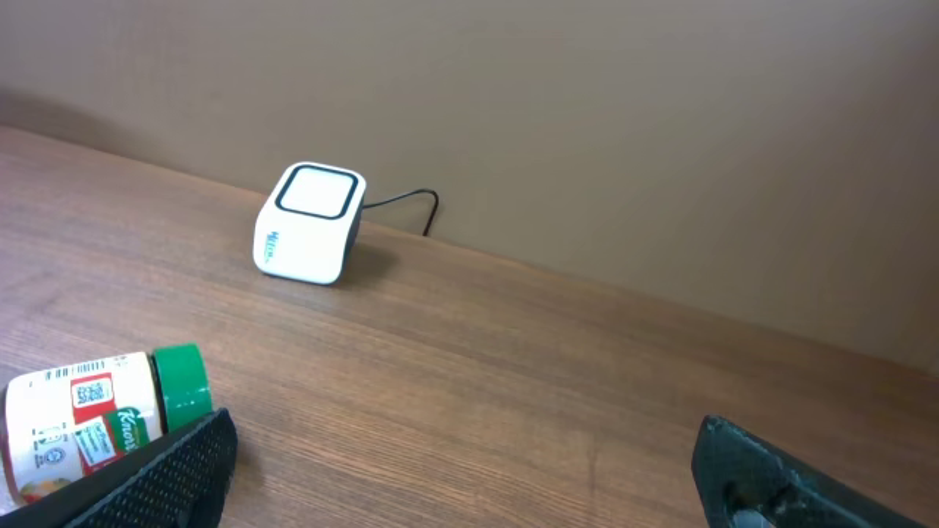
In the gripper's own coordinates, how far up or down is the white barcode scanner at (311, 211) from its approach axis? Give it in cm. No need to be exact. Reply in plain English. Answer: In the gripper frame, the vertical correction needed to align with the white barcode scanner at (311, 211) is 8 cm down.
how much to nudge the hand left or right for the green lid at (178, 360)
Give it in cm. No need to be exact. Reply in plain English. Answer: The off-center distance of the green lid at (178, 360) from the gripper centerline is 16 cm left.
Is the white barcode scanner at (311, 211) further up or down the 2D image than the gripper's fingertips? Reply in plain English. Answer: In the 2D image, the white barcode scanner at (311, 211) appears further up.
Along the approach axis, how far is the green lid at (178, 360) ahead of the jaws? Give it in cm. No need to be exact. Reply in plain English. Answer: Only counting the approach direction, the green lid at (178, 360) is forward of the fingertip plane by 14 cm.
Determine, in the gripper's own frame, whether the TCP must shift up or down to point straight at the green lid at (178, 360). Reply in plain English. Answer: To aim directly at the green lid at (178, 360), the end effector must shift, in its own frame, down.
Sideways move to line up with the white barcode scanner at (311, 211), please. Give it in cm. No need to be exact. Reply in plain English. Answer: The left-right offset of the white barcode scanner at (311, 211) with respect to the end effector is 15 cm left.
